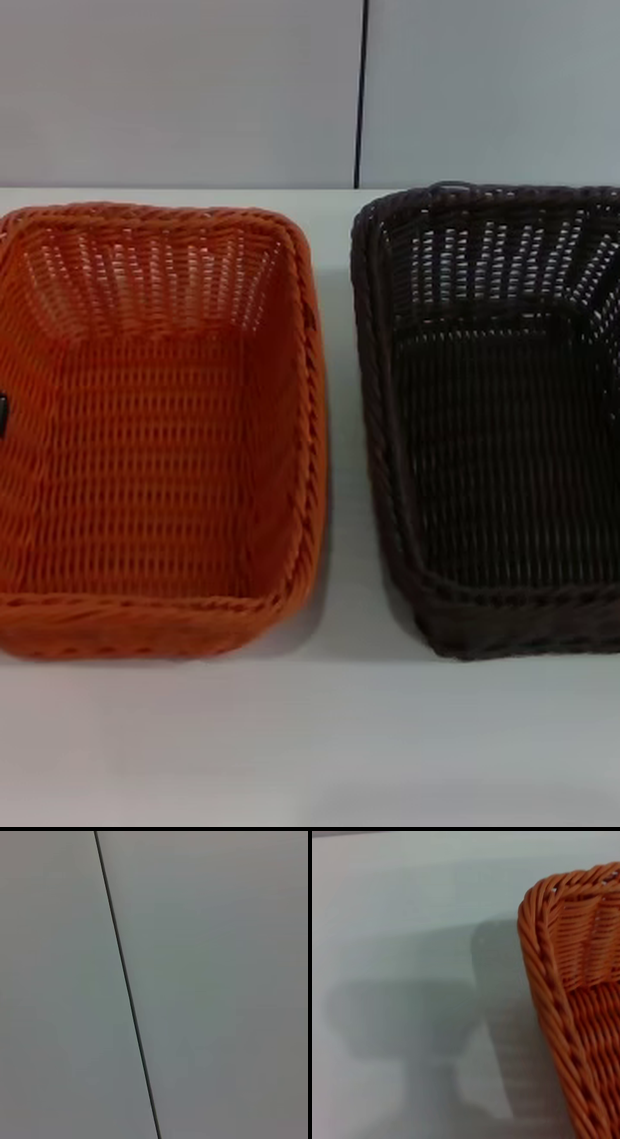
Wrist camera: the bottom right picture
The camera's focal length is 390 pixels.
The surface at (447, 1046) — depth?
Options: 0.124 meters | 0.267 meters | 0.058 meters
0.267 meters
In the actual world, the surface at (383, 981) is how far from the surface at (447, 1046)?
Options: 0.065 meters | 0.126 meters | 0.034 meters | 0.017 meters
0.065 meters
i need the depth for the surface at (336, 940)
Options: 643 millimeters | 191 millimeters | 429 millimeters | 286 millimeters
286 millimeters
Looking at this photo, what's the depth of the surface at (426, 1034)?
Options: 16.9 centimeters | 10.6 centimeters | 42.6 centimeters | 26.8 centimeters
26.8 centimeters
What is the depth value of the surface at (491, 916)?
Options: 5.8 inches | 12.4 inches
12.4 inches
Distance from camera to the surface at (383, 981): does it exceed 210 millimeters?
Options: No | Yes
Yes
